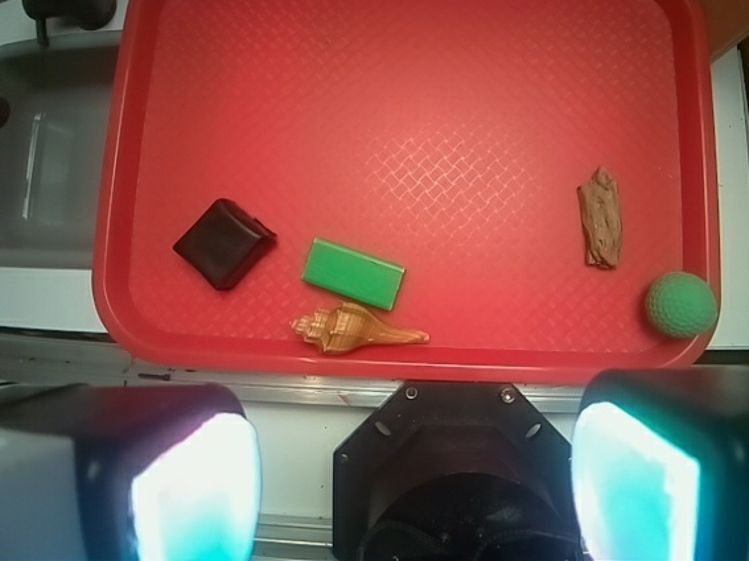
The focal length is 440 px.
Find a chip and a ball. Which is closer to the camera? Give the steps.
Chip: pixel (601, 219), depth ≈ 29.2 cm
Ball: pixel (680, 304), depth ≈ 26.4 cm
Comparison: 26.4 < 29.2
Answer: ball
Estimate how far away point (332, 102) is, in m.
0.302
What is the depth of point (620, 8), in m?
0.311
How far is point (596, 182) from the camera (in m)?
0.296
